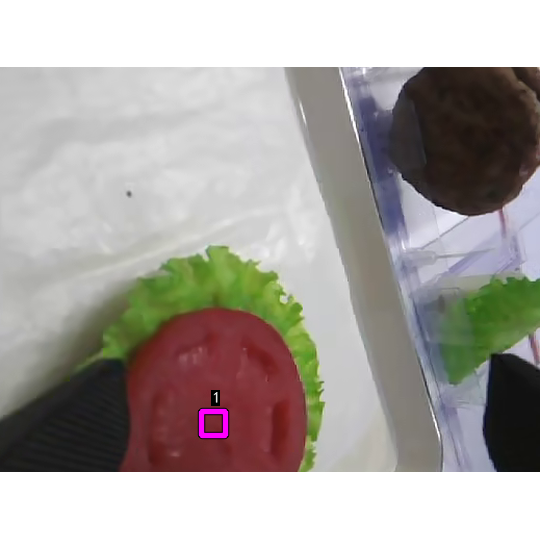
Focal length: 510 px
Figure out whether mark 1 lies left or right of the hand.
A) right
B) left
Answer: B
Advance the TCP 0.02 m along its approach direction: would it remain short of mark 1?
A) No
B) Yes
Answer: B
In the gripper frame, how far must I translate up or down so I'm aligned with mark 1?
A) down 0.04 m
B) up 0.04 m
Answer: A
